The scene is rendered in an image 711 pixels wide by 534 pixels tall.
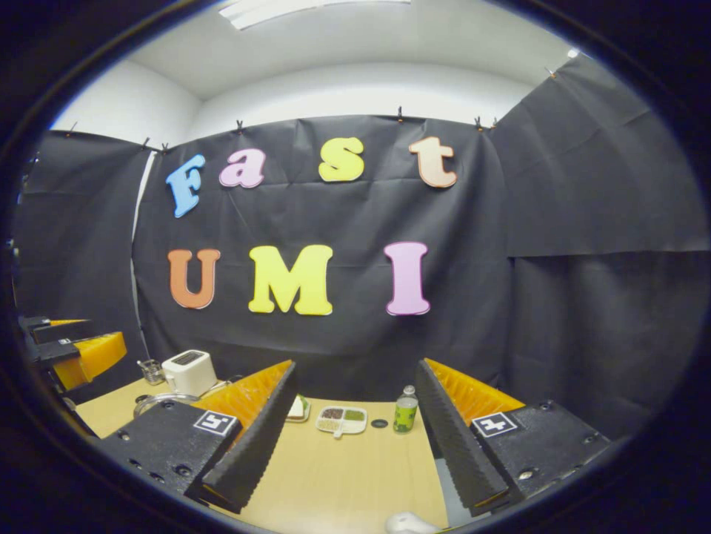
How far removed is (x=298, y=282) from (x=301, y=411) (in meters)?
0.554

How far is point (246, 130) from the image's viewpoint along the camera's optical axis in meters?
0.949

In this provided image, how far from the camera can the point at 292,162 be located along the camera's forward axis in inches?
37.26

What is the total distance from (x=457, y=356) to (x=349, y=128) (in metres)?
1.255

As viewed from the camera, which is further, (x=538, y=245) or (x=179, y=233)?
(x=179, y=233)

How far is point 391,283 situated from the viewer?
912 millimetres

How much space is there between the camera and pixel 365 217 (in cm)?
92.9

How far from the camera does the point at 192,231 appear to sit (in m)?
0.915

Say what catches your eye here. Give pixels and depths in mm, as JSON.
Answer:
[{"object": "toaster", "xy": [189, 371], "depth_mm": 634}, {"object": "divided dish", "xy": [341, 420], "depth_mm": 619}, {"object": "bottle", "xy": [406, 410], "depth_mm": 527}]

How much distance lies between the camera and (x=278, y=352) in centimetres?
89.5

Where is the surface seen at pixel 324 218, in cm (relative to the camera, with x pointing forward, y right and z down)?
(93.7, -12.7, -22.2)

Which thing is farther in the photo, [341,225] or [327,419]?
[341,225]

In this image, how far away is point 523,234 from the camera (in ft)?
2.524

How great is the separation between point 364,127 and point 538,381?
56.00 inches

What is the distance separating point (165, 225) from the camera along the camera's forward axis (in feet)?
2.997

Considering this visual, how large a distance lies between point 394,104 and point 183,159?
46.51 inches

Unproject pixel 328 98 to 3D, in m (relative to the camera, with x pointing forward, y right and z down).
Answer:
(0.989, -0.148, -1.050)

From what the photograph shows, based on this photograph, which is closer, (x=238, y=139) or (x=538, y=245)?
(x=538, y=245)
